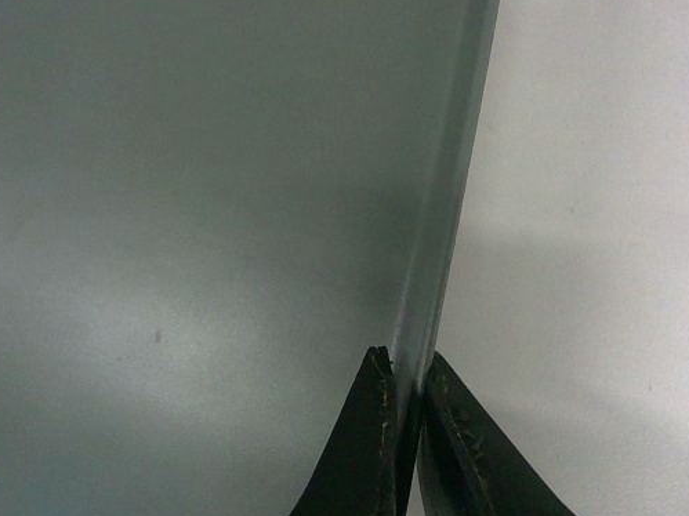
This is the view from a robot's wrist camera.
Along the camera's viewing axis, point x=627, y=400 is 12.9 cm out.
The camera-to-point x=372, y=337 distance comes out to 11.2 cm.
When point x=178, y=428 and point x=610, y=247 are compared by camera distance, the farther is point x=610, y=247.
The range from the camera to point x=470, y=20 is 12.9 cm.
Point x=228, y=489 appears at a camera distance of 11.0 cm.
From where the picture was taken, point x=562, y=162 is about 15.0 cm away.
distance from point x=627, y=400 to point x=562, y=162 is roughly 6.3 cm
